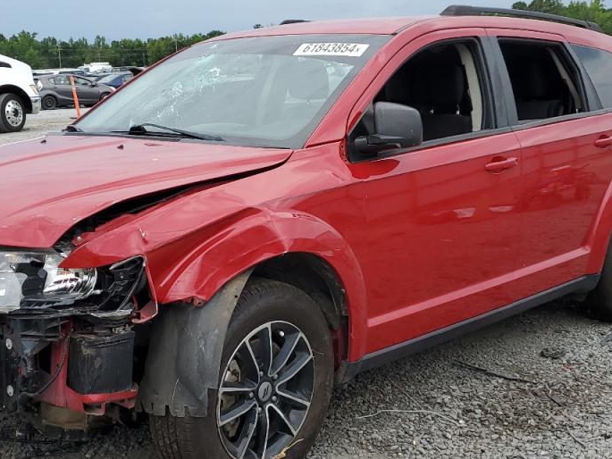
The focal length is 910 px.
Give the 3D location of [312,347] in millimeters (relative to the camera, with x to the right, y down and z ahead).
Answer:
(25, 462, 3550)

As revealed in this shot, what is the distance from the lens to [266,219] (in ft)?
10.9

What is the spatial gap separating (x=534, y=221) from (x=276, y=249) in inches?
75.5

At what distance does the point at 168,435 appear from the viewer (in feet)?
10.4

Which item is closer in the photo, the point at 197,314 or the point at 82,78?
the point at 197,314

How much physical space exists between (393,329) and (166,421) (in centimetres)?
121

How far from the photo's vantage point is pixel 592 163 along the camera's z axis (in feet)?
16.9

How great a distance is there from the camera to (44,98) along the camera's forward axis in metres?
35.2

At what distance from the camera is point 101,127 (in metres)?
4.55

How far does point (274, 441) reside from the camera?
11.6 ft

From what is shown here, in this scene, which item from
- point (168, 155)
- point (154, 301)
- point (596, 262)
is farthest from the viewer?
point (596, 262)

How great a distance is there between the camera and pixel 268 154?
3622 mm

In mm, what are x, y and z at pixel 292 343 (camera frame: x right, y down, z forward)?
(-51, 436, 3477)

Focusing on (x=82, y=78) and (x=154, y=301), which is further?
(x=82, y=78)

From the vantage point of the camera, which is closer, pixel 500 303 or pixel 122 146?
pixel 122 146

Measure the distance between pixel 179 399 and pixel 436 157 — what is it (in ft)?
5.63

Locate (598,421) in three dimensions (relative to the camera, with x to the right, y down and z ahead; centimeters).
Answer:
(133, 88, 416)

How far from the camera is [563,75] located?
5.36m

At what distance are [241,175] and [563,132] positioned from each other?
2.24m

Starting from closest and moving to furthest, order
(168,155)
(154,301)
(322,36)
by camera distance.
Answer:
(154,301)
(168,155)
(322,36)

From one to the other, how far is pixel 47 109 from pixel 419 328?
33262 mm

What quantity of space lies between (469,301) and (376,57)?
1.25 metres

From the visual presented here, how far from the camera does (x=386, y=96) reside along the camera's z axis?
4480 mm
